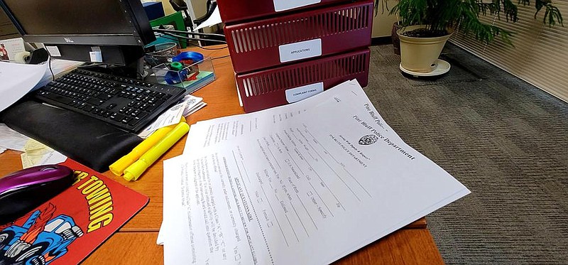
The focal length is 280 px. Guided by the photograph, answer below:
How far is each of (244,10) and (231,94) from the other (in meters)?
0.22

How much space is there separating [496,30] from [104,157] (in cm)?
207

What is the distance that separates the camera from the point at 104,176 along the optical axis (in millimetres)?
431

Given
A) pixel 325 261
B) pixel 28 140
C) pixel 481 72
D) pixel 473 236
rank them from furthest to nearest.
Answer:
pixel 481 72 > pixel 473 236 > pixel 28 140 > pixel 325 261

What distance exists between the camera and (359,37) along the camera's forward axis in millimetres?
508

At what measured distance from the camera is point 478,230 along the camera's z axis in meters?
1.03

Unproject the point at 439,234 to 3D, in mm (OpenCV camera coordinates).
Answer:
(573, 374, 1041)

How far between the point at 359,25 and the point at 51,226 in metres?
0.54

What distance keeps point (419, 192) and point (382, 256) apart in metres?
0.08

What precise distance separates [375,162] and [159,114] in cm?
41

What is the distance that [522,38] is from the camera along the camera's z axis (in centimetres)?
192

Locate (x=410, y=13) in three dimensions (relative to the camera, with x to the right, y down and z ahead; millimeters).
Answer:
(783, -737, 1749)

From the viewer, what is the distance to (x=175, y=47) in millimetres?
839

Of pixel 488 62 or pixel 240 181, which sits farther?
pixel 488 62

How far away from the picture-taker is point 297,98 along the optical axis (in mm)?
540

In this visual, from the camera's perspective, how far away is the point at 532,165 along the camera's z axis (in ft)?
4.15

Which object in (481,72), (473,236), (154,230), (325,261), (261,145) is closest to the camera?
(325,261)

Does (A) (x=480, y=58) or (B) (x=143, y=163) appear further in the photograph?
(A) (x=480, y=58)

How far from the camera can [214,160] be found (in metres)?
0.41

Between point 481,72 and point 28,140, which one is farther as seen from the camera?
point 481,72

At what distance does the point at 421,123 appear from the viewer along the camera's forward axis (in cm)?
162

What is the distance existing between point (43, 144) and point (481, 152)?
1626mm

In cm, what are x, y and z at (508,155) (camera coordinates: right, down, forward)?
(106, 11, 133)
